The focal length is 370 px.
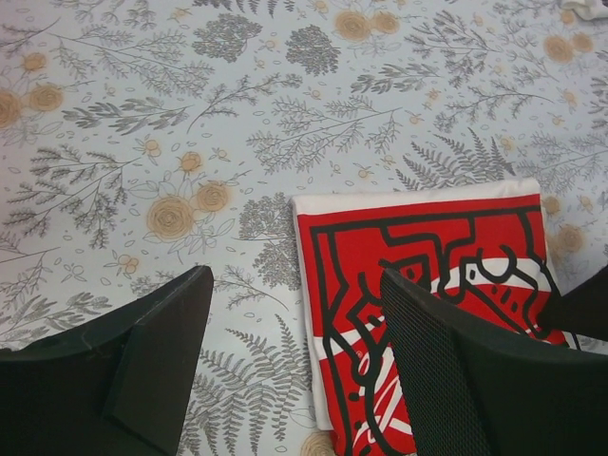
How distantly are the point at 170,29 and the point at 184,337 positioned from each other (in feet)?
1.178

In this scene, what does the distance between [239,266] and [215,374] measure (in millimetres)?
91

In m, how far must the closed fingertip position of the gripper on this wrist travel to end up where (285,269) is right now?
0.183

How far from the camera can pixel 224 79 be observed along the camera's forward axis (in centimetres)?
36.8

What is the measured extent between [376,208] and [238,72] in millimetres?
193

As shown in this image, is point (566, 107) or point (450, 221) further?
point (566, 107)

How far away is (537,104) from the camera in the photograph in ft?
1.394

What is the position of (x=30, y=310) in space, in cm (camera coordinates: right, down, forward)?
(-21.0, 6.2, 29.1)

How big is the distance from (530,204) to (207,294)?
34.1cm

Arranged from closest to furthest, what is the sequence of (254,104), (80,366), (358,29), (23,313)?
(80,366) → (23,313) → (254,104) → (358,29)

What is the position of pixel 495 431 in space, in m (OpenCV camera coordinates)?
(0.036, 0.036, 0.066)

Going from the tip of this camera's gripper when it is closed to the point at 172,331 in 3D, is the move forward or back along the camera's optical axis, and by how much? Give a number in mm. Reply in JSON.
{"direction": "back", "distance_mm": 43}

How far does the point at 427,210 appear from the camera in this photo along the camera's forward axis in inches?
13.52

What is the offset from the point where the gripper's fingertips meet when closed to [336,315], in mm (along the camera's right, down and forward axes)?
(35, 52, 161)

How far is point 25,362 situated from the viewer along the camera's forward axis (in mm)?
50

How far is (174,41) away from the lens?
36.9 centimetres

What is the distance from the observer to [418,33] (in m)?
0.422

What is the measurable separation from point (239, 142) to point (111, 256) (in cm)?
15.3

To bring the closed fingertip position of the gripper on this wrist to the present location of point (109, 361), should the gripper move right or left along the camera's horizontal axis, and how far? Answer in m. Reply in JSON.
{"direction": "left", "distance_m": 0.035}

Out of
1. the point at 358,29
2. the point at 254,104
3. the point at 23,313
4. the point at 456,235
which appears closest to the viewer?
the point at 23,313

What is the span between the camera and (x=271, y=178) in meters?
0.350

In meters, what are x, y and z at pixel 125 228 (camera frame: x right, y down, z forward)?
(-0.146, -0.003, 0.318)

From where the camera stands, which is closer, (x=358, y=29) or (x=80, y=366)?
(x=80, y=366)

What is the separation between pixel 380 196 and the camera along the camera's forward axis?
0.342m

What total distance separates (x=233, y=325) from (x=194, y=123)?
19.0 centimetres

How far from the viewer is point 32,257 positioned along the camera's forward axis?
0.301 m
